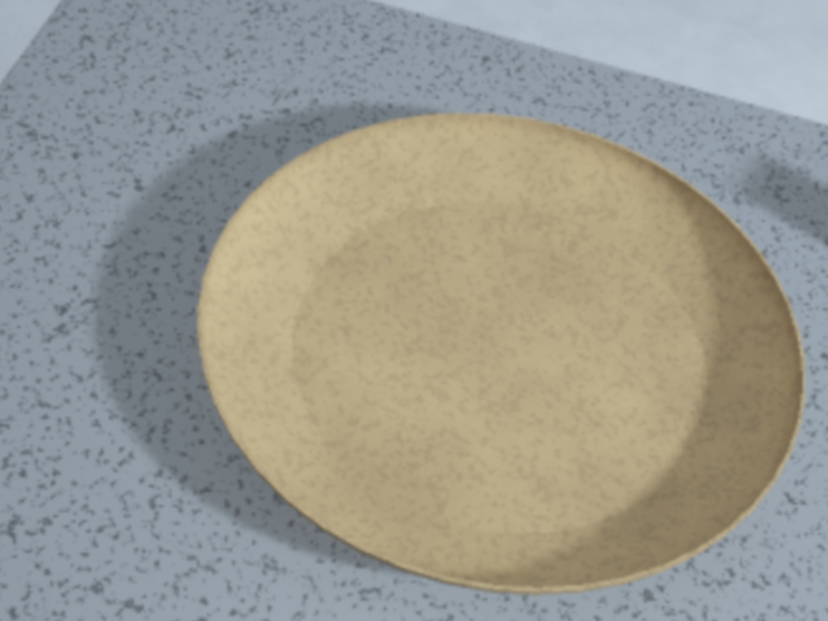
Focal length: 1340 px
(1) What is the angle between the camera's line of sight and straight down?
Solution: 41°
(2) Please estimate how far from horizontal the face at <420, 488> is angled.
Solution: 0°
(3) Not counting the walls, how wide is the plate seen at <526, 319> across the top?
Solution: 0.267 metres
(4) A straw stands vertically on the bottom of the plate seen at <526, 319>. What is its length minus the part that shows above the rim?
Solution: 0.023 metres
